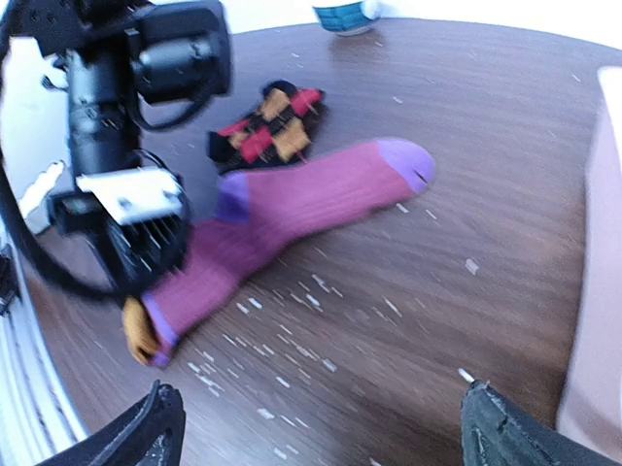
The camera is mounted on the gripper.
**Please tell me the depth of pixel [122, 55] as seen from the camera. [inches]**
7.0in

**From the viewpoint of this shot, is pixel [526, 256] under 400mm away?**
yes

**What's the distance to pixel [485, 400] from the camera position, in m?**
0.078m

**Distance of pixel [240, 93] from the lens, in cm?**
44.2cm

